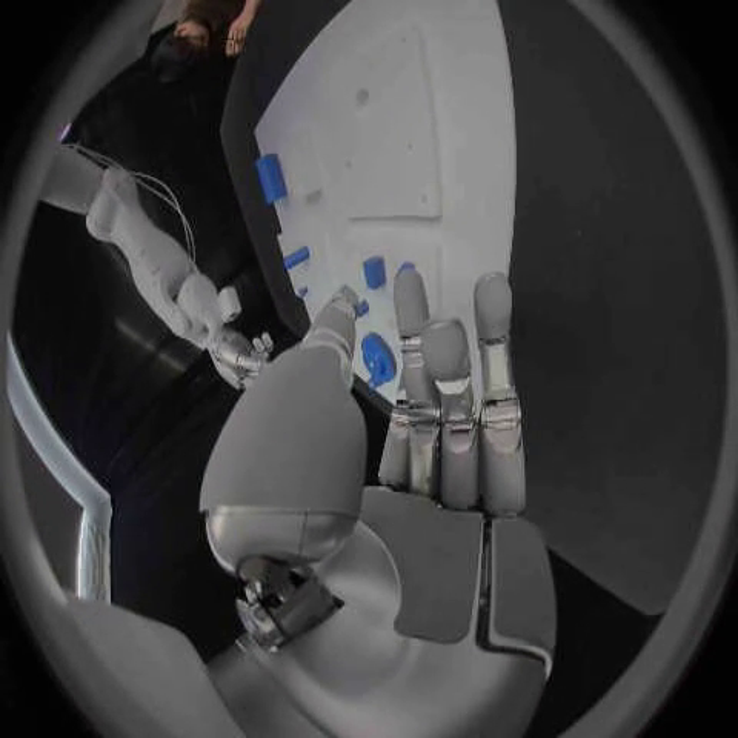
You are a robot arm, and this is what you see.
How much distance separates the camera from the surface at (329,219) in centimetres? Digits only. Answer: 21.7
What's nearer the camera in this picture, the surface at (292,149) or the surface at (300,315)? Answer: surface at (292,149)
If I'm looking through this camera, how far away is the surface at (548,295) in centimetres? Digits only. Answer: 10.6
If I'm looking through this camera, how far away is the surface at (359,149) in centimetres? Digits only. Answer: 14.0
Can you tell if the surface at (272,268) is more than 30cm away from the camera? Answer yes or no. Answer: Yes
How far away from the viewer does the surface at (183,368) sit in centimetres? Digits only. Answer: 93.0
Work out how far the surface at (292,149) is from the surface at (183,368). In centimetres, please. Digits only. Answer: 127.1
